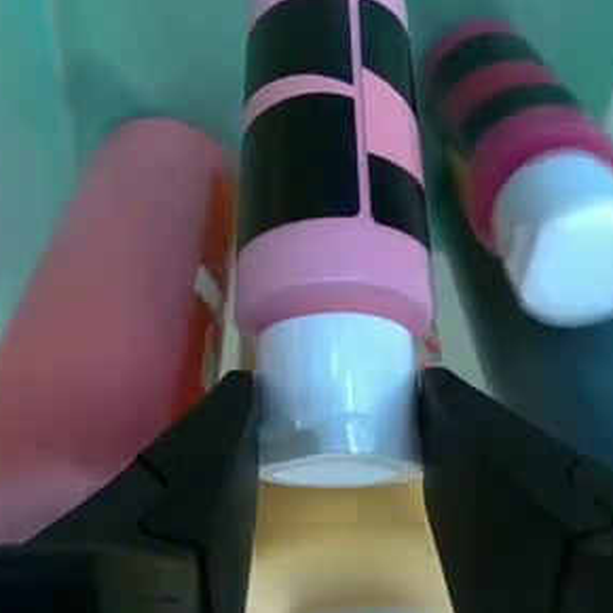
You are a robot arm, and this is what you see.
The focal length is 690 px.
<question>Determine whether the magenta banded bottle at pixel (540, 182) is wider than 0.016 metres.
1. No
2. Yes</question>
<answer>2</answer>
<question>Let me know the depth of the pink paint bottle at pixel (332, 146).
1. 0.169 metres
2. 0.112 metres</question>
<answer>2</answer>
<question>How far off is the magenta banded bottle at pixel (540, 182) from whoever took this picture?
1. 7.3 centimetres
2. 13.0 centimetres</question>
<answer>2</answer>
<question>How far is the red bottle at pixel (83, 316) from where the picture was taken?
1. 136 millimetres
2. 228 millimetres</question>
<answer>1</answer>
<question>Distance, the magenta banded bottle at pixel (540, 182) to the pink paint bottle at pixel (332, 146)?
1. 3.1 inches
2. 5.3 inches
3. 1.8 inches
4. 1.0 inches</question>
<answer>3</answer>
